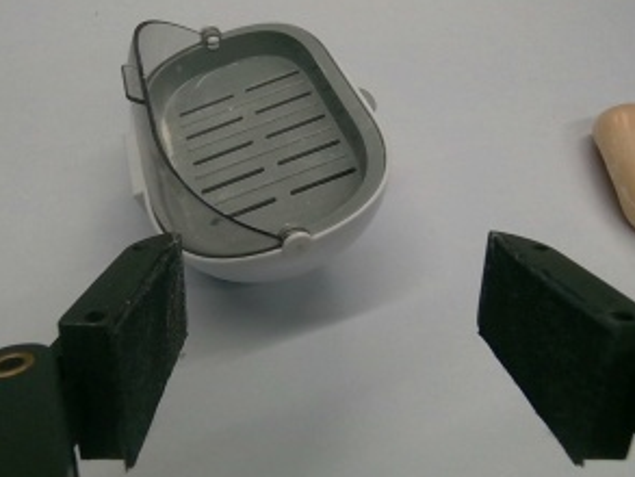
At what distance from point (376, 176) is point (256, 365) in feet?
0.26

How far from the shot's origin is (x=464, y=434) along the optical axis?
164 millimetres

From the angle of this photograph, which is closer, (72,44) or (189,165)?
(189,165)

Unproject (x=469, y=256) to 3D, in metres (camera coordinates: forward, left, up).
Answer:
(0.212, -0.066, -0.008)

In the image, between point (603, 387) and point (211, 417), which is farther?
point (211, 417)

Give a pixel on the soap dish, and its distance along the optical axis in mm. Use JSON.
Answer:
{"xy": [263, 161], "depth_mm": 185}

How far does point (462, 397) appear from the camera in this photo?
6.75 inches

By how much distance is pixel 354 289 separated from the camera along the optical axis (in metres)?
0.20

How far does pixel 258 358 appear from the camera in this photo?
0.560 ft

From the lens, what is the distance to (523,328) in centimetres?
9.0

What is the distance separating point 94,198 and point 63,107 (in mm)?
72

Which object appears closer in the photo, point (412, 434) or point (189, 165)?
point (412, 434)

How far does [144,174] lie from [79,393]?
0.389 feet

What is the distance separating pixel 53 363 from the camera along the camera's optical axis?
64 millimetres

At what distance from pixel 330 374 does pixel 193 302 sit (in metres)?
0.06

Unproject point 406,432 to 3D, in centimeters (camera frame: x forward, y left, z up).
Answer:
(16.1, -3.0, -6.6)

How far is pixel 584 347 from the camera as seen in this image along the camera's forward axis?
7.5 cm

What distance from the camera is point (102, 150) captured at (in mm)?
226
